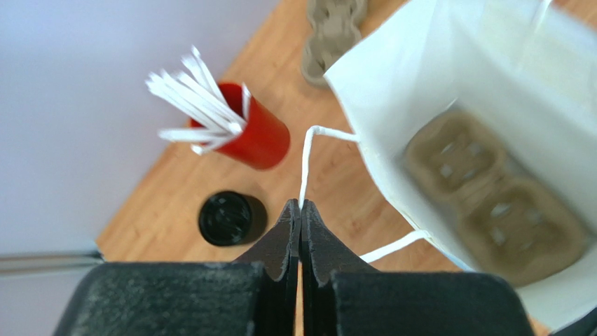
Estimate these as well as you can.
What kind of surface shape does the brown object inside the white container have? It has a molded shape with rounded hollows.
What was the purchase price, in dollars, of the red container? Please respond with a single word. Unknown
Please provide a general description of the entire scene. The photo looks down at a tan, wood-colored surface that holds a red container filled with thin white items, a small black round object, and a brown molded object. A large white container with another brown molded object inside is at the right, and a black gripper is at the bottom, with its tips near a thin white handle-like strip. A pale grey area lies beyond the surface on the left.
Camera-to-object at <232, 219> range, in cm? 48.4 cm
